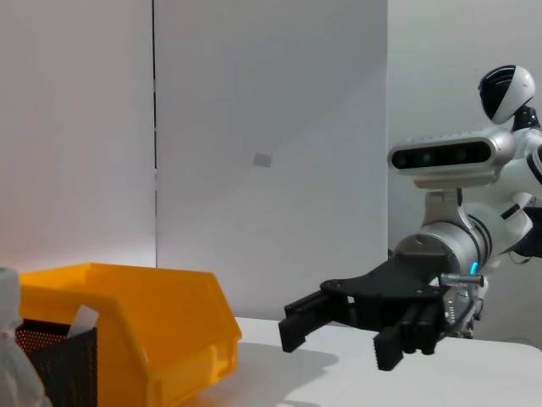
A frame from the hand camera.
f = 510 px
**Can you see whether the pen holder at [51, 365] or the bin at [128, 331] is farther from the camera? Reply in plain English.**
Between the pen holder at [51, 365] and the bin at [128, 331], the greater distance from the camera belongs to the bin.

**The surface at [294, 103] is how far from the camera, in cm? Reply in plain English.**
From the lens, the surface at [294, 103] is about 84.5 centimeters away.

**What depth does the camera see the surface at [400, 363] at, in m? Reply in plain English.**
Along the camera's viewing axis, the surface at [400, 363] is 0.617 meters out.

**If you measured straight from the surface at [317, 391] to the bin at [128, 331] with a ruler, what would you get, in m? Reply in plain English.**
The direct distance between the surface at [317, 391] and the bin at [128, 331] works out to 0.220 meters.

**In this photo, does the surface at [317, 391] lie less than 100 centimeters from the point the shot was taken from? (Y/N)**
Y.

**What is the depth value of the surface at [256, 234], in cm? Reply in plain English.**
Relative to the camera, the surface at [256, 234] sits at a depth of 86.8 centimeters.

